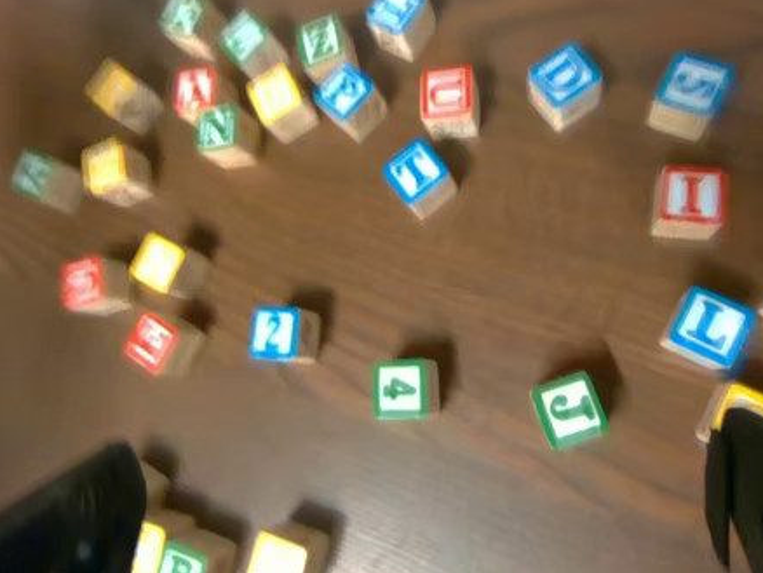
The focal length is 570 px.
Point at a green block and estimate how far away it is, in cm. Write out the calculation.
Location: (567, 403)
Edge pixels: (558, 381), (581, 443)
Size in pixels = √((581 − 558)² + (443 − 381)²) = 66 px
True size ≈ 3.2 cm
Distance from the camera = focal length × true size / size in pixels = 570 × 3.2 / 66 = 27.6 cm
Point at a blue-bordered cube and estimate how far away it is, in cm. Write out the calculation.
Location: (711, 326)
Edge pixels: (695, 362), (724, 299)
Size in pixels = √((724 − 695)² + (362 − 299)²) = 69 px
True size ≈ 3.4 cm
Distance from the camera = focal length × true size / size in pixels = 570 × 3.4 / 69 = 28.1 cm
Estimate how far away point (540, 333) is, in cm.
31.8
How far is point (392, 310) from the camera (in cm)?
34.5
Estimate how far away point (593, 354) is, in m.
0.308
